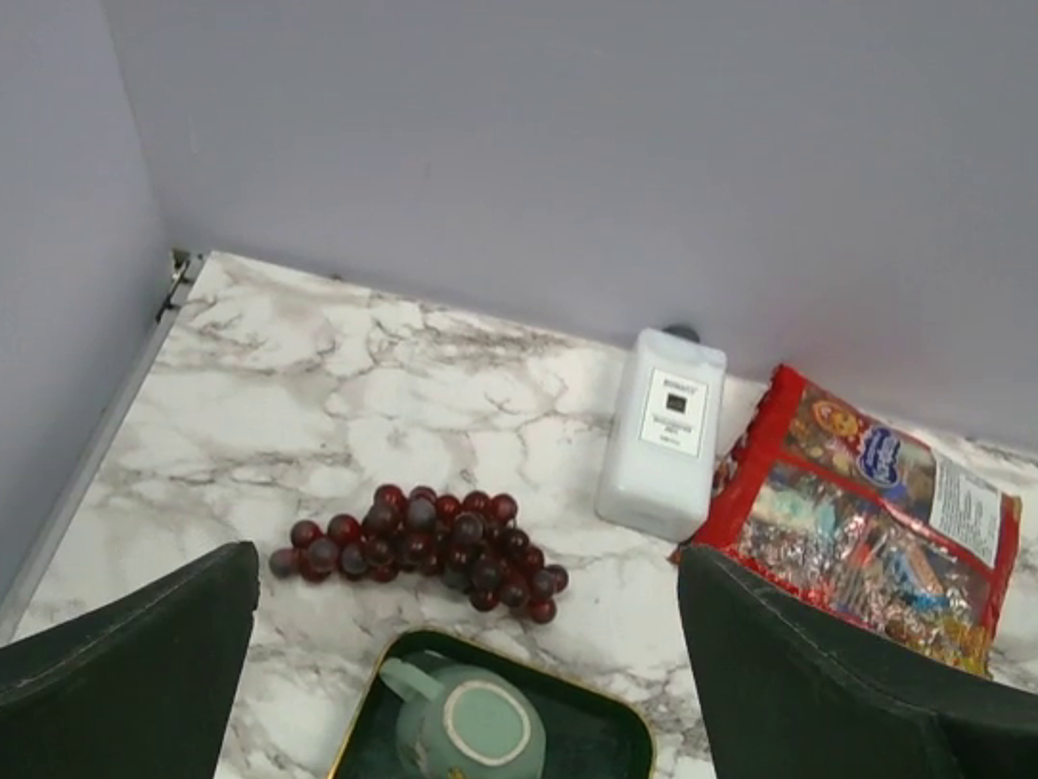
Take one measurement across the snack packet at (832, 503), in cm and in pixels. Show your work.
Real size ≈ 22.5 cm
Endpoints: (735, 450), (1005, 599)
Size in the image = √((1005 - 735)² + (599 - 450)²) = 308 px
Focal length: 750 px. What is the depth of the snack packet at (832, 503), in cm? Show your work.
Depth = focal length · real size / size in the image = 750 · 22.5 / 308 = 54.8 cm
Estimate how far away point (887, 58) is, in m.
0.423
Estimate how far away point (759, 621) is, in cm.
10.4
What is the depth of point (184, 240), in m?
0.632
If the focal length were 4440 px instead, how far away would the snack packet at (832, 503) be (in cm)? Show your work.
Depth = focal length · real size / size in the image = 4440 · 22.5 / 308 = 324.4 cm
